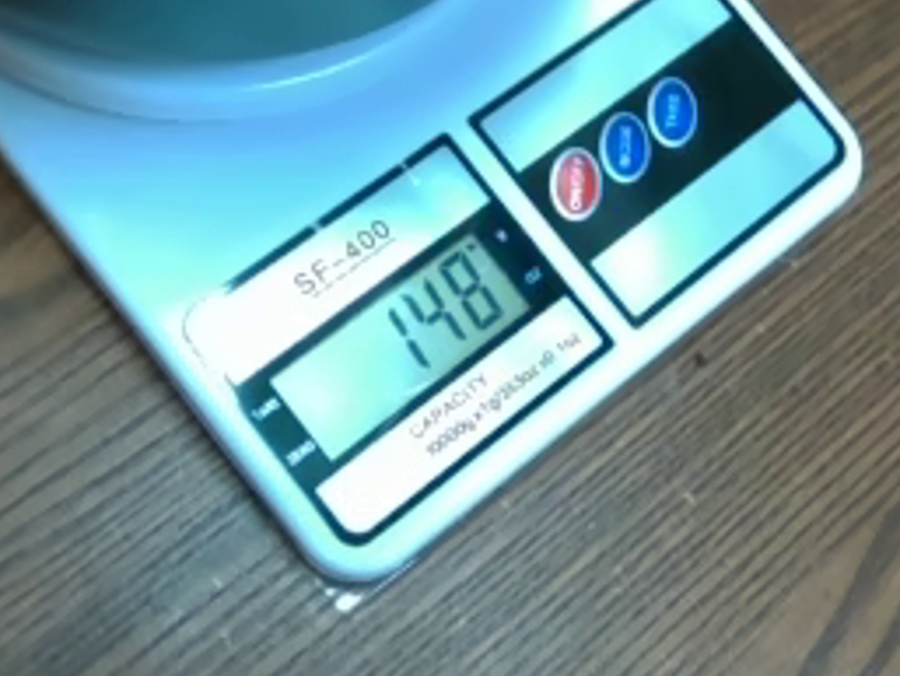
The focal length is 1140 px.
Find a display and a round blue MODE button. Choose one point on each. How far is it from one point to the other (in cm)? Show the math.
Display: at (439, 316), depth ≈ 22.6 cm
Round blue MODE button: at (670, 96), depth ≈ 24.6 cm
Gap across the image ≈ 7.0 cm
Depth gap = 24.6 - 22.6 = 2.0 cm
Straight-line distance = sqrt(gap across the image^2 + depth gap^2) = sqrt(7.0^2 + 2.0^2) = 7.3 cm
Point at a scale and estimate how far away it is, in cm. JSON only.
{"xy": [407, 229], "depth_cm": 22.9}
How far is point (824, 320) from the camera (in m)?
0.253
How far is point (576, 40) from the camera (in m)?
0.245
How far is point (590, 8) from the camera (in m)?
0.248
